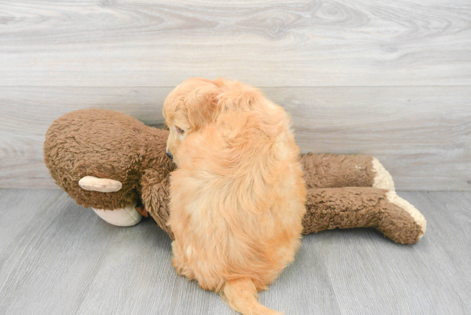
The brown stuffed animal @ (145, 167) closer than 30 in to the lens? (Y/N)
Y
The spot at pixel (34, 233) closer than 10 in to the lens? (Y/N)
N
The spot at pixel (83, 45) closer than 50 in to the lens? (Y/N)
Y
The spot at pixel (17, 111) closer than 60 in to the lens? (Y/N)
Y
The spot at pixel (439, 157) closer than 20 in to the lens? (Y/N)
N
